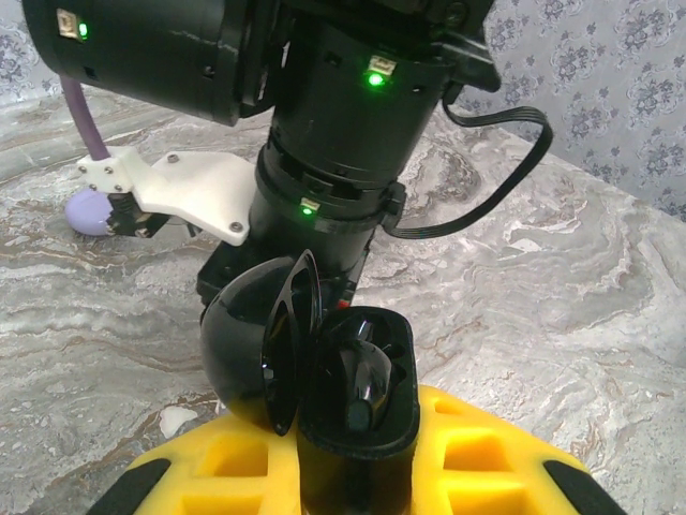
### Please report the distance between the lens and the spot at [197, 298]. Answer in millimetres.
322 mm.

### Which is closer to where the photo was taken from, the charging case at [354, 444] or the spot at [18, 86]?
The charging case at [354, 444].

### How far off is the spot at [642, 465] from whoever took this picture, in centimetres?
29.0 cm.

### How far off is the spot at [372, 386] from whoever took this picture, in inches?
2.6 in.

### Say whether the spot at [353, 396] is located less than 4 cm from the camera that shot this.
No.

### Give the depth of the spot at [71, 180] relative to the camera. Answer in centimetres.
38.7 cm.

